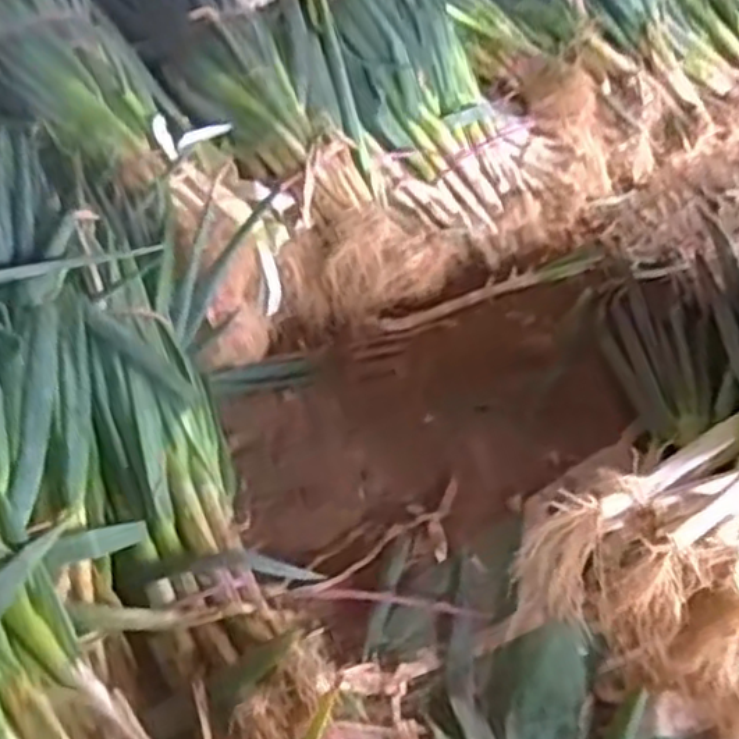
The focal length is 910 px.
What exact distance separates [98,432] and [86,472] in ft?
0.240

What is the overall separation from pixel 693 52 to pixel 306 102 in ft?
3.988

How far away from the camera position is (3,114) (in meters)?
1.462

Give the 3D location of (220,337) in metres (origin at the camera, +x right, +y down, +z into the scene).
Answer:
(-0.217, -0.045, 1.346)

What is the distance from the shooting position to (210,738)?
0.826 m

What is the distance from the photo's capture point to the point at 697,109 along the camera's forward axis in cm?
227.1

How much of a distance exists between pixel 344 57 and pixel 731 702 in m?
1.320

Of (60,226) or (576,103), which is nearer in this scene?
(60,226)

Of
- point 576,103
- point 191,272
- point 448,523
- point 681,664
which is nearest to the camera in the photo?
point 681,664

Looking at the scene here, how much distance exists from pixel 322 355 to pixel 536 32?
3.604ft

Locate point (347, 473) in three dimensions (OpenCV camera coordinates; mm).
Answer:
(-31, 146, 1263)

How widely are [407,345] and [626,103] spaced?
94.5 cm

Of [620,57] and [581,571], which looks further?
[620,57]

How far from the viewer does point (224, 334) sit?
1.349m

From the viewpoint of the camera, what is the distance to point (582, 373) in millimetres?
1482

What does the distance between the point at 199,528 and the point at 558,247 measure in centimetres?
111.2

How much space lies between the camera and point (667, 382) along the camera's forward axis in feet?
4.619

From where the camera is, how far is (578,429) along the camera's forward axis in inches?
53.87

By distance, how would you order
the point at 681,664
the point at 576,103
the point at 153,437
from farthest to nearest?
1. the point at 576,103
2. the point at 153,437
3. the point at 681,664

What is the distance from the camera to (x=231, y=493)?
3.666 ft

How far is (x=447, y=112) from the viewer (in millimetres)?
1795

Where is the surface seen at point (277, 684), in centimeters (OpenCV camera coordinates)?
(-8.9, 30.5, 86.8)
